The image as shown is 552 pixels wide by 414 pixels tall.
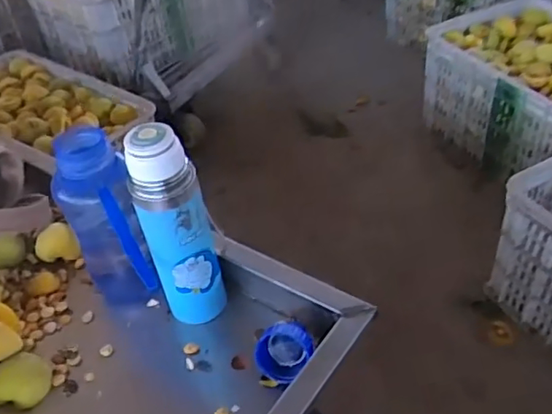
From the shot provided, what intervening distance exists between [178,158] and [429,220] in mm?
749

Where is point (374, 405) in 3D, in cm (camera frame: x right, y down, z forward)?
(18.1, 36.4, 102.4)

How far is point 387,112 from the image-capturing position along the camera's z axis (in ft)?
6.038

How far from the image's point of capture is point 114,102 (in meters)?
1.392

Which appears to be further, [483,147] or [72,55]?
[72,55]

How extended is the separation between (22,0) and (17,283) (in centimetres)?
132.1

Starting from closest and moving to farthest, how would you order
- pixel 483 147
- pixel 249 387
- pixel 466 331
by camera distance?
pixel 249 387
pixel 466 331
pixel 483 147

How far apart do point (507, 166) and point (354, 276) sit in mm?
567

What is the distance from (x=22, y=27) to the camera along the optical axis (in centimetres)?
182.8

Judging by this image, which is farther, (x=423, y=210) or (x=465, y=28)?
(x=465, y=28)

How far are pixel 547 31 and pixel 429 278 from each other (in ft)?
2.937

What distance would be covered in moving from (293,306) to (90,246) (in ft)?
0.828

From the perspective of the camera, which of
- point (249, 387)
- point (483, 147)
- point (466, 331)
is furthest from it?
point (483, 147)

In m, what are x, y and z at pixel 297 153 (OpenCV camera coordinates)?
(0.059, -0.143, 1.614)

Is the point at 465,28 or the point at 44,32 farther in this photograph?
the point at 44,32

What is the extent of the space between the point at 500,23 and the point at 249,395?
137.9cm

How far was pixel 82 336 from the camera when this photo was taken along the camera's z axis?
0.674 meters

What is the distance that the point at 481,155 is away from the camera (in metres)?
1.555

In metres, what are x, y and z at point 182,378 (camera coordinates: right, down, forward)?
(-0.101, 0.187, 0.614)

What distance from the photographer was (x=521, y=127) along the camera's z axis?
4.502 feet

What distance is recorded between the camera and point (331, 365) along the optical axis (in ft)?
1.802

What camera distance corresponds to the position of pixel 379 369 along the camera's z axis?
103.9 cm

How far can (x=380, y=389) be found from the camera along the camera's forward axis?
102.7cm
